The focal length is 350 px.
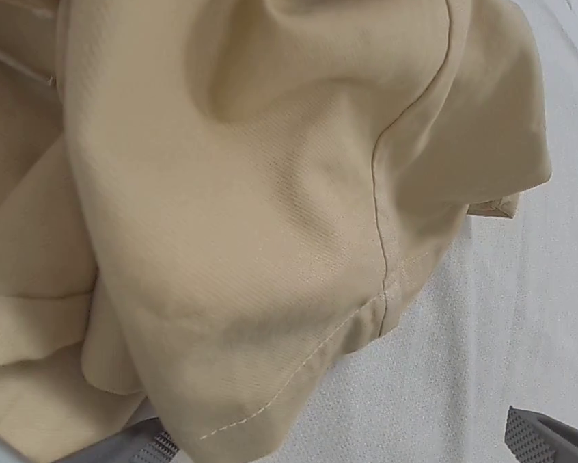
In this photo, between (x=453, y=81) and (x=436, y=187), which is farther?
(x=436, y=187)

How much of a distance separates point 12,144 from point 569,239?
37.7cm

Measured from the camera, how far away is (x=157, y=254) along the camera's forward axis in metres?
0.054

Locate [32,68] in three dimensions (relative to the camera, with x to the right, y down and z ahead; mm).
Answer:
(-70, -44, 81)

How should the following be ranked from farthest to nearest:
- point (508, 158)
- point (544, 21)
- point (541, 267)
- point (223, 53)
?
point (544, 21) > point (541, 267) > point (508, 158) > point (223, 53)

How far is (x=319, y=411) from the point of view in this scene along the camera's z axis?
13.1 cm

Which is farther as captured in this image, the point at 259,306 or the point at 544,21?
the point at 544,21

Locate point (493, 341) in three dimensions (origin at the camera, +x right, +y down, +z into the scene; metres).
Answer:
(0.126, 0.069, 0.191)

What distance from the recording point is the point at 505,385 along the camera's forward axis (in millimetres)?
191

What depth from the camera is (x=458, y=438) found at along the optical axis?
16.3cm

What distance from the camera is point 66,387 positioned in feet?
0.238

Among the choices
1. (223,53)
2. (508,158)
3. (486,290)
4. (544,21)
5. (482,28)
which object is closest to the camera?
(223,53)

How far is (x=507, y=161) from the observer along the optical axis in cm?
12.4

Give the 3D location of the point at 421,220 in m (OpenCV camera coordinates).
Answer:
(0.057, -0.005, 0.145)

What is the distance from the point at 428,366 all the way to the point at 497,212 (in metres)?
0.095

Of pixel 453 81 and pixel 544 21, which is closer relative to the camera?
pixel 453 81

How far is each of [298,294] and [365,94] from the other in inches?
1.84

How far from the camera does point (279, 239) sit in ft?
0.227

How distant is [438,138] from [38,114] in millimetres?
120

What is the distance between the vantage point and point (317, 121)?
0.074 m

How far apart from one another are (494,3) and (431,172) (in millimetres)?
63

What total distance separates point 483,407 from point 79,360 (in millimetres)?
209

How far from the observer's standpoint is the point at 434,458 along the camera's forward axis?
0.152 metres
